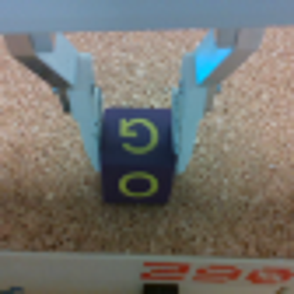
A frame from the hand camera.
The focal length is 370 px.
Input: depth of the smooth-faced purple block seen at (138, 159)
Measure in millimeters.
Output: Somewhere near 174 mm.
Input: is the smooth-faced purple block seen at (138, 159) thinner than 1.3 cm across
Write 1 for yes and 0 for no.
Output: 0
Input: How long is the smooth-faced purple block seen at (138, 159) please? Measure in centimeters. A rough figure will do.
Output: 5 cm.
